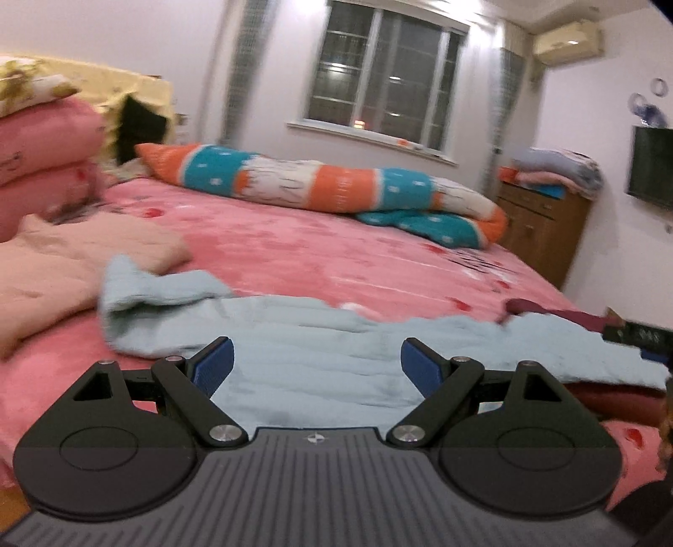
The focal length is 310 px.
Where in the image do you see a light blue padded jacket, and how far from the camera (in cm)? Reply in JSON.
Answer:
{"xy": [320, 349], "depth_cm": 31.2}

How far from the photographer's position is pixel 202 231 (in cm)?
69.6

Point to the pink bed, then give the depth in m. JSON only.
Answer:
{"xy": [320, 257], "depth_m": 0.680}

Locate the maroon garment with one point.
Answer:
[587,320]

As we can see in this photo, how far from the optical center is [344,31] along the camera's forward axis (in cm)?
207.3

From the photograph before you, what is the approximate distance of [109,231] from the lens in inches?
18.48

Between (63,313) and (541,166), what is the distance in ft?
7.111

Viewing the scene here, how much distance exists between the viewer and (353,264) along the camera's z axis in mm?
672

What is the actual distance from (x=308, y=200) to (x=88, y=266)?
29.68 inches

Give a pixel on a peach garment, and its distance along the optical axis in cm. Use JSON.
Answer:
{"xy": [72, 261], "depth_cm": 34.0}

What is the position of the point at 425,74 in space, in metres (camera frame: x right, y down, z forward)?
(0.900, -1.628, 2.151)

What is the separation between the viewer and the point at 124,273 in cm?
33.1

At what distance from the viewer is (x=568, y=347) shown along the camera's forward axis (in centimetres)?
31.3

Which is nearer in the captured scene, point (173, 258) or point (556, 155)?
point (173, 258)

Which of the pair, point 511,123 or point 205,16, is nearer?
point 205,16

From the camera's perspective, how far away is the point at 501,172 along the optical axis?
78.18 inches

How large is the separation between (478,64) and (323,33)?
4.359 ft

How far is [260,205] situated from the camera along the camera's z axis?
3.249 ft

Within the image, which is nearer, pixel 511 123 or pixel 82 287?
pixel 82 287

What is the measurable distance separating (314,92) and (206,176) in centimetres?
177.9

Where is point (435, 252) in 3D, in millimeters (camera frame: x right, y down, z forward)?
(338, -42, 855)
